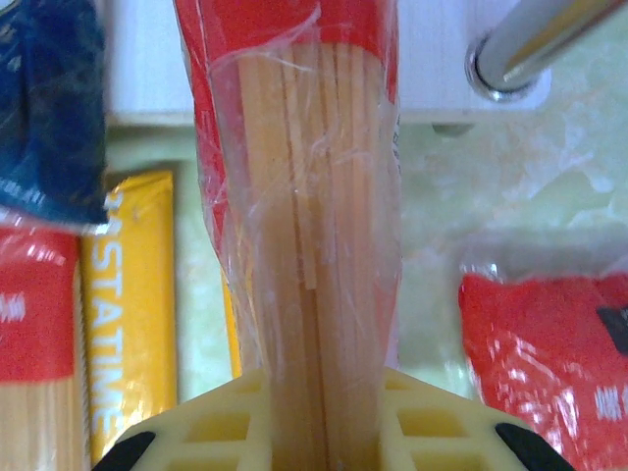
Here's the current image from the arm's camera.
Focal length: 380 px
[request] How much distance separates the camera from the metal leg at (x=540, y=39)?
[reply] 12.7 cm.
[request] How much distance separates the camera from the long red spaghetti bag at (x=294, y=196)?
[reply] 6.1 cm.
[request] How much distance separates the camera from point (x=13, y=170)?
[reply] 13.0 cm.
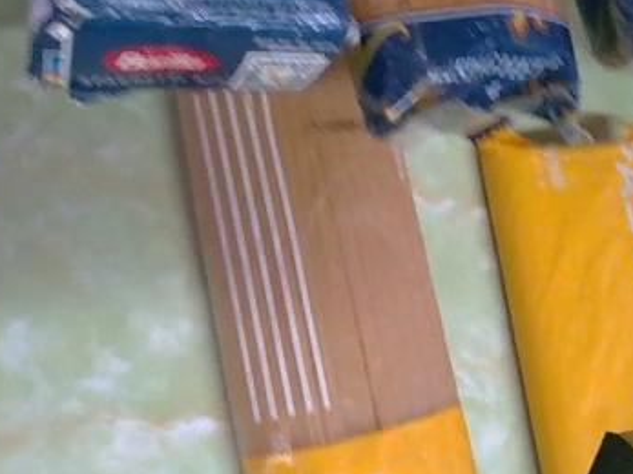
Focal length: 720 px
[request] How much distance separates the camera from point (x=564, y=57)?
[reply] 21.2 cm.
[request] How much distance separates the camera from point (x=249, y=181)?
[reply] 23.4 cm.
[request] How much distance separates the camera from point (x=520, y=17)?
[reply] 20.1 cm.
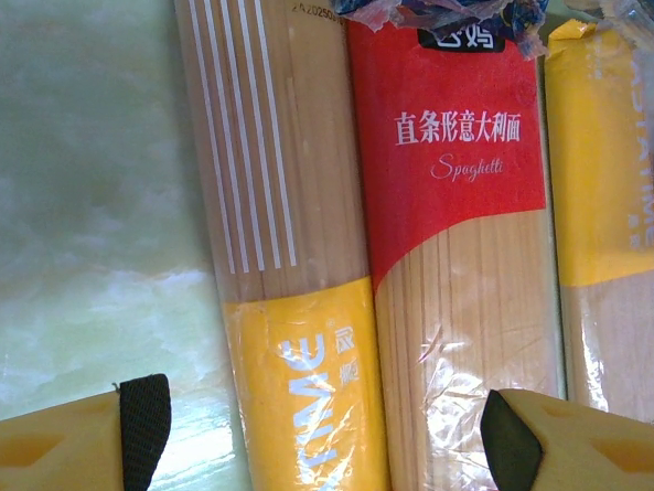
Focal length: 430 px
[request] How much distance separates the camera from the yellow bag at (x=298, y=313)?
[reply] 15.5 cm.
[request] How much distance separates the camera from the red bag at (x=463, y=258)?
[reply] 17.1 cm.
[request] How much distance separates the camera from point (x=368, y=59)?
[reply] 16.5 cm.
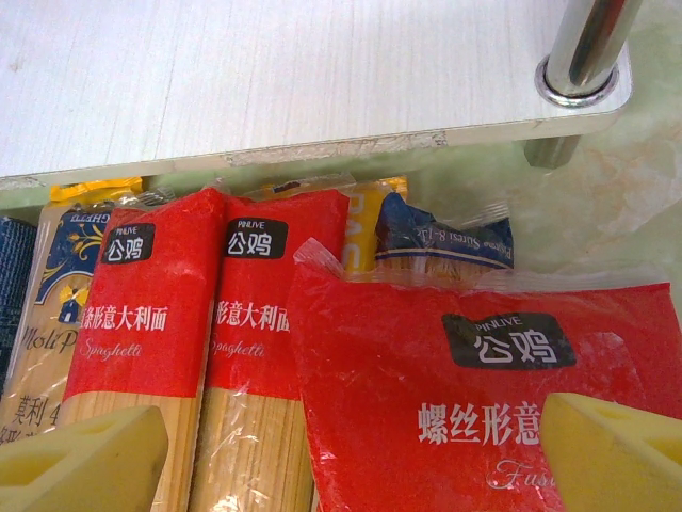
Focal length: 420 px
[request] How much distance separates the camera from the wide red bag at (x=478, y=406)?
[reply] 14.2 cm.
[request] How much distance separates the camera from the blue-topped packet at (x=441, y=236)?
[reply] 20.1 cm.
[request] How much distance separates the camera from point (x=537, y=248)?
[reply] 22.3 cm.
